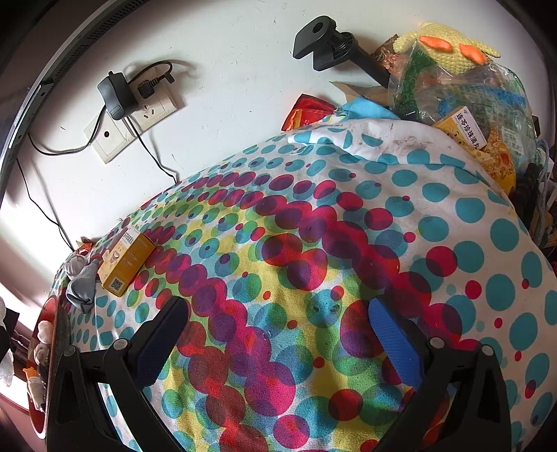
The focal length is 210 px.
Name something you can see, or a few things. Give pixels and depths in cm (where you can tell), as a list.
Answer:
- blue-grey sock [82, 289]
- yellow knitted toy [453, 45]
- cloth [313, 226]: 16.9 cm
- yellow box [125, 264]: 21.1 cm
- black clamp mount [324, 43]

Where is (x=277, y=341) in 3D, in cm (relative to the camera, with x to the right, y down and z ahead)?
(0.0, 6.4, 12.0)

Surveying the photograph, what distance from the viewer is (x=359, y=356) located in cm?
9.7

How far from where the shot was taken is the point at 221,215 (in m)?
0.23

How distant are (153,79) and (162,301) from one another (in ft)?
0.97

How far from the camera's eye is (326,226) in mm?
164

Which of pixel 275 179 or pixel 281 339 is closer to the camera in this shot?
pixel 281 339

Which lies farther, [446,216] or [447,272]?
[446,216]

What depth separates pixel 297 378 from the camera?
0.329 feet

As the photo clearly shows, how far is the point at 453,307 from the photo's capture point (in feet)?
0.29

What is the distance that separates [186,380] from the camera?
0.389 ft

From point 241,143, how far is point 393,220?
0.910ft

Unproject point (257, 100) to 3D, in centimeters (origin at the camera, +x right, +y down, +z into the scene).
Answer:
(-3.2, -21.2, 28.5)

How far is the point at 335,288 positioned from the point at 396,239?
56 mm

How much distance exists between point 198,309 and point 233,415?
8.9 cm

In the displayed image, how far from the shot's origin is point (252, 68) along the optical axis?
24.6 cm

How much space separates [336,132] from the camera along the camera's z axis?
0.20m
